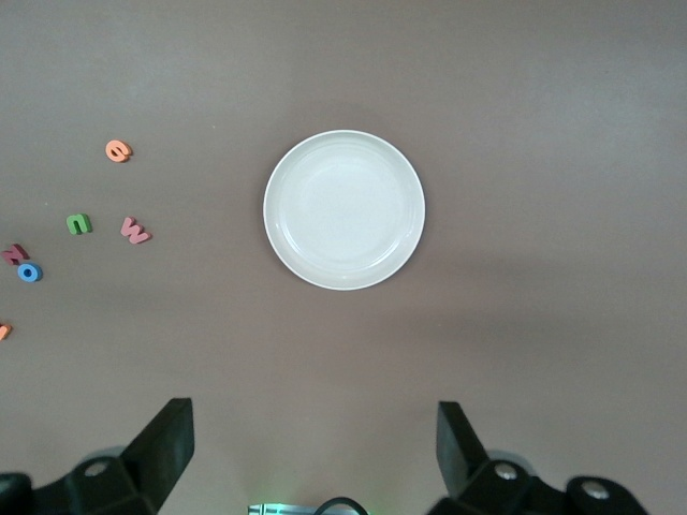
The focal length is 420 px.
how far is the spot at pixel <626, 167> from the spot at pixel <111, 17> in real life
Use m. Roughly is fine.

0.65 m

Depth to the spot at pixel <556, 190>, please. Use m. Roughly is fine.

0.53 m

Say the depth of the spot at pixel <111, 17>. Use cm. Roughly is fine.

47 cm

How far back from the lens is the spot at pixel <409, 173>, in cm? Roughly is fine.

50 cm

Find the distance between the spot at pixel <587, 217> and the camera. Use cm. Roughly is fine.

54 cm

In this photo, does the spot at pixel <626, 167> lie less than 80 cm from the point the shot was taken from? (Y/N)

Y

